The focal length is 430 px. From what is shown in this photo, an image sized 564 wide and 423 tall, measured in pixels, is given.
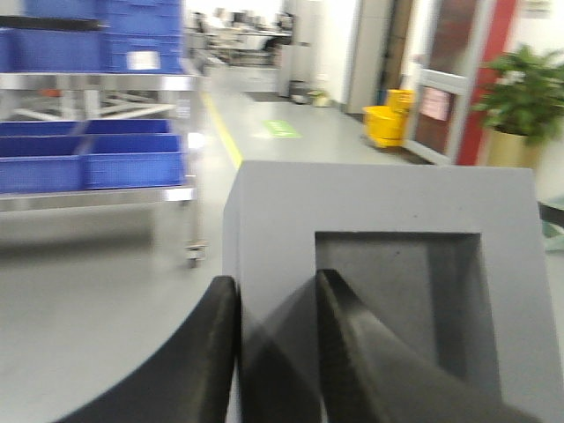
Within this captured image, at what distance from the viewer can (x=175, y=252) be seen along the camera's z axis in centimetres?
195.6

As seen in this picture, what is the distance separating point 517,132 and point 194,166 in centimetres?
196.2

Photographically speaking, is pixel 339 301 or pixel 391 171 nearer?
pixel 339 301

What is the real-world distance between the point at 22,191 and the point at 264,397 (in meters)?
2.040

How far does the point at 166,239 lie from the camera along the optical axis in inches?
80.81

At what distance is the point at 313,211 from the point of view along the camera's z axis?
0.394ft

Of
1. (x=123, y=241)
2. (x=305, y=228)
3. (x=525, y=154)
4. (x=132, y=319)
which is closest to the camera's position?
(x=305, y=228)

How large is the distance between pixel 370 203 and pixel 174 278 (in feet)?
5.754

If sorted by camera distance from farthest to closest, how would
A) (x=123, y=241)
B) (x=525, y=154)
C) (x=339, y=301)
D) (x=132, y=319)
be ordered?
1. (x=525, y=154)
2. (x=123, y=241)
3. (x=132, y=319)
4. (x=339, y=301)

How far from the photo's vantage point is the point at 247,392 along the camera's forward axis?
107 mm

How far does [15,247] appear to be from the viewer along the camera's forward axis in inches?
86.50

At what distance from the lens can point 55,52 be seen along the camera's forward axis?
173.8 centimetres

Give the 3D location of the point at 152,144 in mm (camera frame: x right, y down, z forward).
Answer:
(-627, -248, 2236)

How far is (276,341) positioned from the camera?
112 millimetres

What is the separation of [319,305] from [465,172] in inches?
2.47

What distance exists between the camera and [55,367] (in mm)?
1456

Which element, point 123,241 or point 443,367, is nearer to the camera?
point 443,367

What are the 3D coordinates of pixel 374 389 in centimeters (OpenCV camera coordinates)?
(1.5, 3.0, 6.7)

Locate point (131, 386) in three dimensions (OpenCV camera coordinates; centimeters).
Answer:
(-2.3, 3.1, 7.0)

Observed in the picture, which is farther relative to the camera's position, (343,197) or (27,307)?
(27,307)

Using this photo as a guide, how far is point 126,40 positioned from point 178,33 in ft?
0.699

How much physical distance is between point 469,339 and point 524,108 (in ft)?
9.118

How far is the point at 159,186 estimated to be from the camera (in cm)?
200.5
